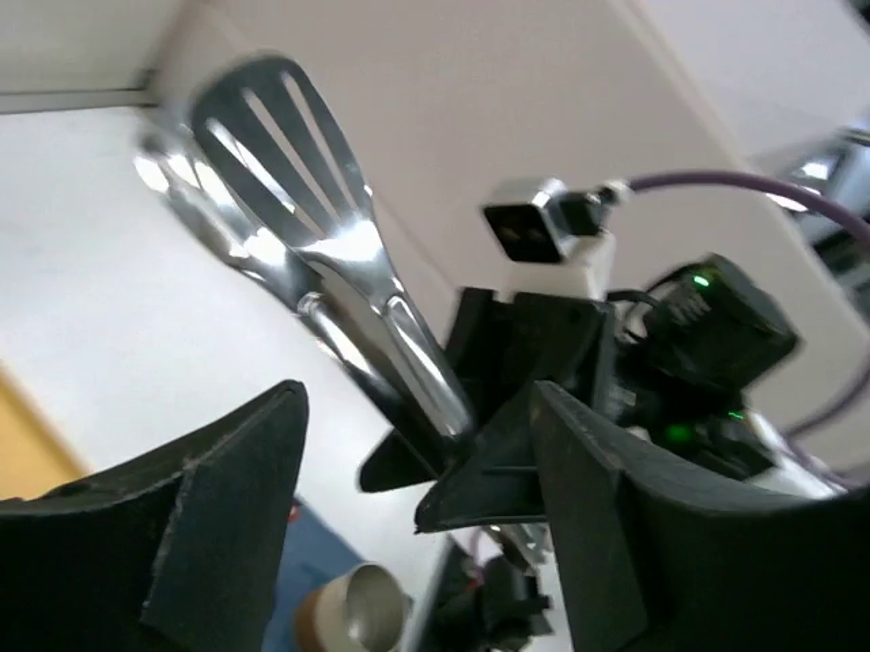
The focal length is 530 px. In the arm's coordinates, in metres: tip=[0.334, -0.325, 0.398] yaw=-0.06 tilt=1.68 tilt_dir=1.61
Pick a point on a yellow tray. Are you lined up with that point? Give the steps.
Yellow tray: at (37, 462)
Going straight down, the gripper lands: below the picture
Gap right in the picture ~ -0.057 m
Gap up in the picture ~ 0.132 m
Picture right, in the arm's axes = (cos(yaw), sin(yaw)) = (cos(-0.06), sin(-0.06)) = (0.998, -0.060)
Picture up, in the arm's axes = (-sin(yaw), cos(yaw)) = (0.060, 0.998)
Move = gap right * picture right + gap up * picture up = -0.057 * (0.998, -0.060) + 0.132 * (0.060, 0.998) = (-0.049, 0.135) m
Target = tip + move = (0.334, -0.325) + (-0.049, 0.135) = (0.285, -0.190) m
Distance to move = sqrt((-0.049)**2 + 0.135**2) = 0.144 m
Lined up (within 0.02 m)? 0.144 >= 0.02, so no
